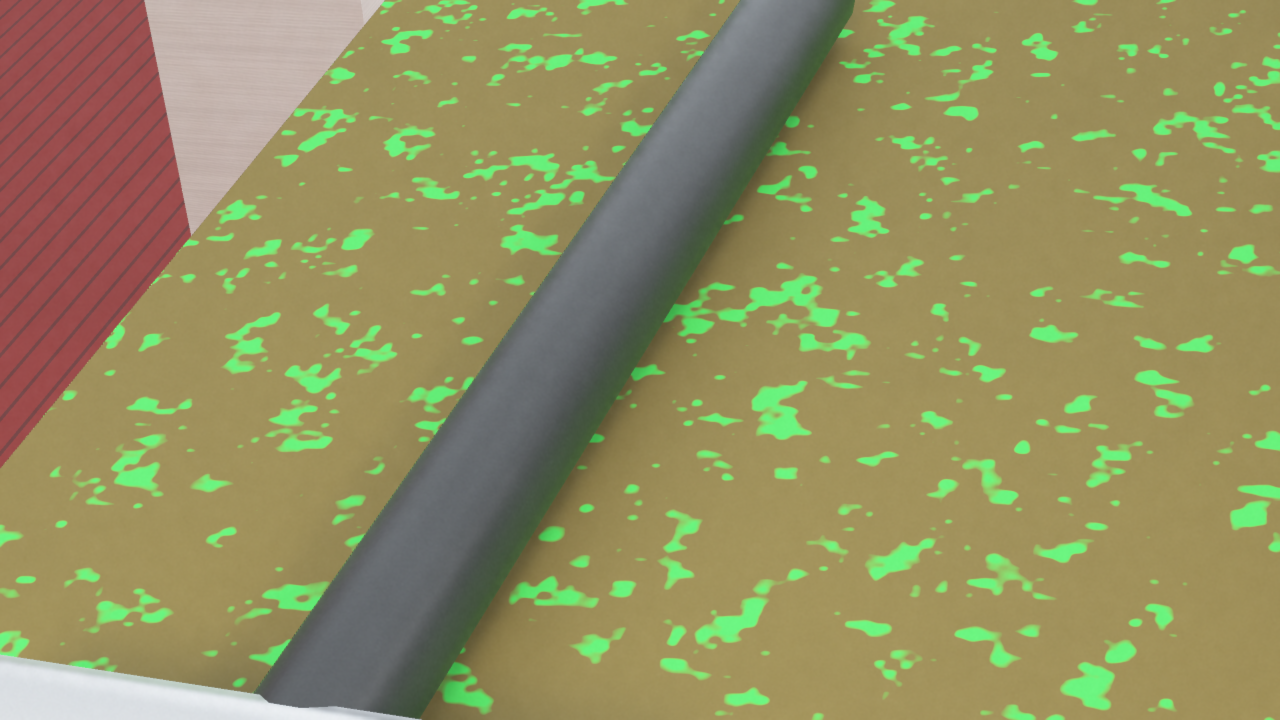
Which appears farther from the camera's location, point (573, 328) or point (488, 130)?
point (488, 130)

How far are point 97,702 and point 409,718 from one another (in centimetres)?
4.9

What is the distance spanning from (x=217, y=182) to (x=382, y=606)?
1772mm

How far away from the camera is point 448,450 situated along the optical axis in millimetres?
464

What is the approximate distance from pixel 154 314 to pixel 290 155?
0.075 metres

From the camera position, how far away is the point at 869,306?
544 millimetres

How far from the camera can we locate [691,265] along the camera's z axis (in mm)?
542

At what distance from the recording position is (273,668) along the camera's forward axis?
0.419 meters

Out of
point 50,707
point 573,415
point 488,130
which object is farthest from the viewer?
point 488,130

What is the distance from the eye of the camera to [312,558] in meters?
0.484

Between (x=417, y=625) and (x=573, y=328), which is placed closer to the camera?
(x=417, y=625)

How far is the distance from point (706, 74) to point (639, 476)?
124 millimetres

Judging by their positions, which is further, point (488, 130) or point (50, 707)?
point (488, 130)

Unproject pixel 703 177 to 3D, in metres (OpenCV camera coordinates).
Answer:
(0.013, -0.038, 0.553)

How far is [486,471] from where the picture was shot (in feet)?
1.510

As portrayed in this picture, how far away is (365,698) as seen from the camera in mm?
413

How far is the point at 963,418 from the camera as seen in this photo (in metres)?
0.505

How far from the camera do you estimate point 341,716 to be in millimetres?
402

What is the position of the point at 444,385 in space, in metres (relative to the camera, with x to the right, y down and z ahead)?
(-0.040, 0.005, 0.531)

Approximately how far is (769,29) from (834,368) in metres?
0.113

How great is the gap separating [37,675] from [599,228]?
162 millimetres

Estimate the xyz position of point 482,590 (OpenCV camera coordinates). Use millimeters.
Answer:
(-27, 39, 447)

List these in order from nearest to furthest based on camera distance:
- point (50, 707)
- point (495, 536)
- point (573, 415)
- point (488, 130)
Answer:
point (50, 707)
point (495, 536)
point (573, 415)
point (488, 130)
